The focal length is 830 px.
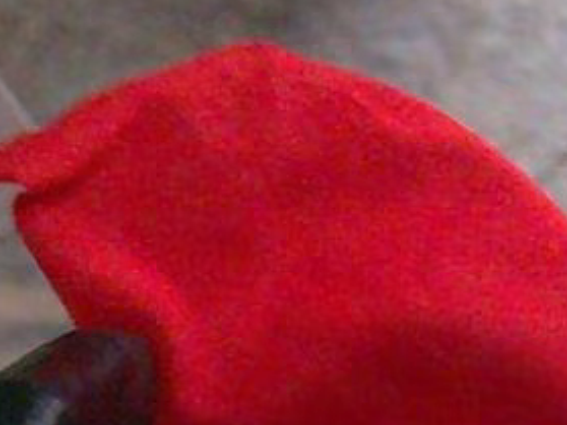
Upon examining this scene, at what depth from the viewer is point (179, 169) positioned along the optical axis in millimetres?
110

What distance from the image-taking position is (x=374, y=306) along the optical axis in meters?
0.100

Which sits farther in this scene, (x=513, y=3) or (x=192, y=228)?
(x=513, y=3)

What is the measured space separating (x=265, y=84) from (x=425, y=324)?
0.041 m

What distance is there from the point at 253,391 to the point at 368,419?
0.014m

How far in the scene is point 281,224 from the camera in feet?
0.353

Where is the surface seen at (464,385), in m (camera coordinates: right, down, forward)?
(0.021, 0.020, 0.094)

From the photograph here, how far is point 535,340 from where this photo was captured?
9.5 centimetres

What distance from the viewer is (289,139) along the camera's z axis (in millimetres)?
112

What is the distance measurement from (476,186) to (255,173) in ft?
0.096

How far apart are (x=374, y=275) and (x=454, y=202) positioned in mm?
15

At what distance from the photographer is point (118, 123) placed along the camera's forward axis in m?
0.112

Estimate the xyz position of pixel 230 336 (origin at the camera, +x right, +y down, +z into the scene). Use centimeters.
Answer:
(-0.6, 1.5, 10.2)

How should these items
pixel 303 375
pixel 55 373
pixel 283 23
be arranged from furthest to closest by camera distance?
pixel 283 23, pixel 303 375, pixel 55 373

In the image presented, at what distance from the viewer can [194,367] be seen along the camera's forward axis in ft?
0.326

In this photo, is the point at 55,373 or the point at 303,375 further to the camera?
the point at 303,375

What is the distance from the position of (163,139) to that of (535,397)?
58 mm

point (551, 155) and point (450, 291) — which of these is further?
point (551, 155)

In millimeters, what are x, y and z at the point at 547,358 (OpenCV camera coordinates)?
(31, 17, 94)

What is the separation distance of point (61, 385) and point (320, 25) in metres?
0.450

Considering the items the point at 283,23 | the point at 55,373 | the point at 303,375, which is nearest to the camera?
the point at 55,373

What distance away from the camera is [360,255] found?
0.342ft

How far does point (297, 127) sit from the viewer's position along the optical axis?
0.113 meters
